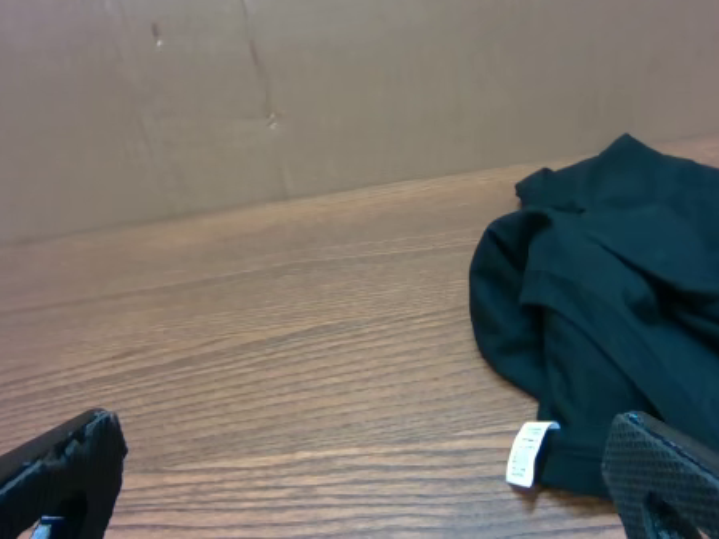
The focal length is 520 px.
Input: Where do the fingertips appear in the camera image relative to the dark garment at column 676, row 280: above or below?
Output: below
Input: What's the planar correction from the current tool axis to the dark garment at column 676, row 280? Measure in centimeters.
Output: right: 19.0 cm / down: 7.8 cm
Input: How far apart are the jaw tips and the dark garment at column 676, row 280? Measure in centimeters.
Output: 29.4 cm
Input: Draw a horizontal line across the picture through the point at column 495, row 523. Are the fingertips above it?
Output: yes
